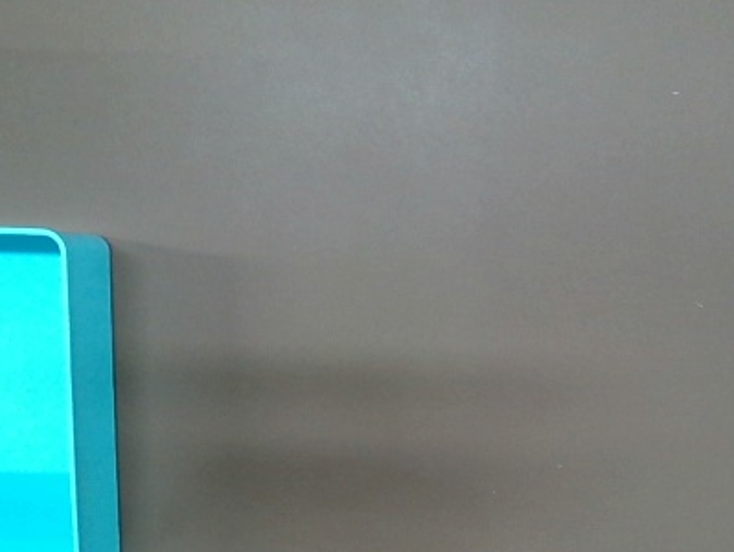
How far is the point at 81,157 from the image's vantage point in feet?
1.82

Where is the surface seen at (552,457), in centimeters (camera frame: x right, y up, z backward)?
(15.3, -14.9, -57.7)

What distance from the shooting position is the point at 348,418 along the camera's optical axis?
1.887 feet

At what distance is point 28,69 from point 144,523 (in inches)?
14.65

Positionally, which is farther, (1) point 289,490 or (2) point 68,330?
(1) point 289,490

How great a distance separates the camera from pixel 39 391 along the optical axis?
574mm

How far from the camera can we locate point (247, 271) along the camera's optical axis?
562 millimetres

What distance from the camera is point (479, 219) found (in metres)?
0.56

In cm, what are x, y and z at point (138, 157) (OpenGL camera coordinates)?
(-17.5, 9.0, -55.3)

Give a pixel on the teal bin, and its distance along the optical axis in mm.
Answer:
(94, 405), 522 mm

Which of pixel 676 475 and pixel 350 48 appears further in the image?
pixel 676 475

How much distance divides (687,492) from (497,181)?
30.3 cm

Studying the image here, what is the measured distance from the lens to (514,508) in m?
0.58

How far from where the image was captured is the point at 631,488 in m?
0.58

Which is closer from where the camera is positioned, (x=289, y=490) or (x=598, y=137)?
(x=598, y=137)

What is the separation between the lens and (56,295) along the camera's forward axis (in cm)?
56.6

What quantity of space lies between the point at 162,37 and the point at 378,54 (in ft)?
0.53

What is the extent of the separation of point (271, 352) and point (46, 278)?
18.6 centimetres
